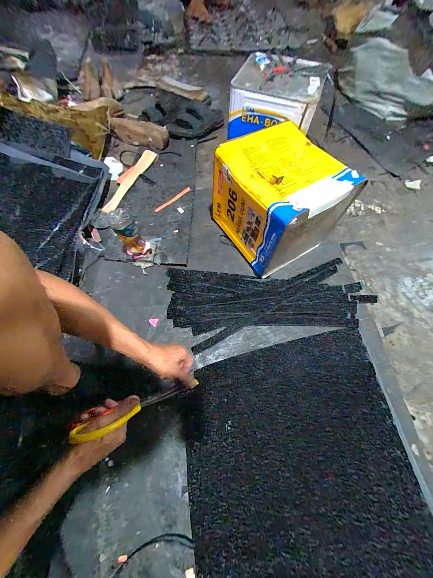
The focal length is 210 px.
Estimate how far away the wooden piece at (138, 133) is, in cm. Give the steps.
Edges: (108, 126), (168, 139)
Real size ~ 22.5 cm
Size in the image = sqrt((168 - 108)**2 + (139 - 126)**2) = 61 px
Depth = focal length * real size / size in the image = 210 * 22.5 / 61 = 77.5 cm
